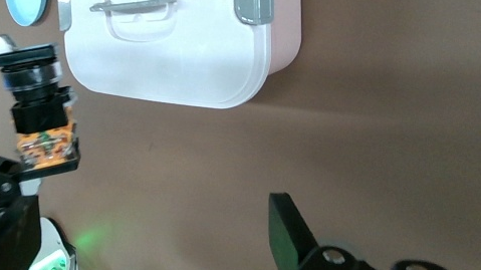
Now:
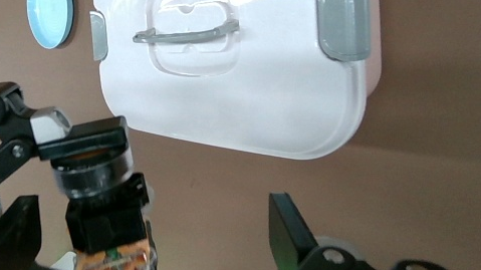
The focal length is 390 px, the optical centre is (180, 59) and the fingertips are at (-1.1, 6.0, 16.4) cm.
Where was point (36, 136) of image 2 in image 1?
out of view
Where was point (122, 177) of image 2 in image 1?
[51, 80]
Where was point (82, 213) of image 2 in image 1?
[22, 104]
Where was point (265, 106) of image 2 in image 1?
[195, 64]
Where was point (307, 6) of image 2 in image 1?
out of view
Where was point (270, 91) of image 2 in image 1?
[199, 52]
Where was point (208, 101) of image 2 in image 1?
[151, 62]
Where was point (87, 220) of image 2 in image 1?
[25, 108]
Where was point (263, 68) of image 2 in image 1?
[194, 32]
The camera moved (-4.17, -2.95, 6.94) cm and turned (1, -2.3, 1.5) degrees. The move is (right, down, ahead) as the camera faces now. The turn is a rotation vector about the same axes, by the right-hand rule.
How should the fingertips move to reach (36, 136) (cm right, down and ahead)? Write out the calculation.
In image 1: out of view, so can't triangulate
Estimated depth ≈ 15.7 cm
Right of the camera = (x - centre x) · depth / focal length = (36 - 180) · 15.7 / 390 = -5.8 cm
Down from the camera = (y - centre y) · depth / focal length = (136 - 59) · 15.7 / 390 = 3.1 cm
Offset = (right, down, depth) - fingertips = (-5.8, 3.1, 15.7) - (-1.1, 6.0, 16.4) = (-4.7, -2.9, -0.7) cm
Between the fingers? no
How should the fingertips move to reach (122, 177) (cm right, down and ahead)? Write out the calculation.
In image 1: (51, 80)
Lens distortion: small
Without the rotation = (51, 80) rotated by (-1, 2.3, -1.5) degrees = (69, 90)
Shift in y = 90 - 177 = -87 px
Pixels from centre = 90 - 59 = 31 px
Depth = (focal length · move down - pixels from centre · move ahead) / shift = (390 · (-2.95) - 31 · 6.94) / (-87) = (-1150.5 - 215.14) / (-87) = -1365.64 / (-87) = 15.7 cm
Right of the camera = (x - centre x) · depth / focal length = (122 - 180) · 15.7 / 390 = -2.3 cm
Down from the camera = (y - centre y) · depth / focal length = (177 - 59) · 15.7 / 390 = 4.8 cm
Offset = (right, down, depth) - fingertips = (-2.3, 4.8, 15.7) - (-1.1, 6.0, 16.4) = (-1.2, -1.2, -0.7) cm
Between the fingers? maybe
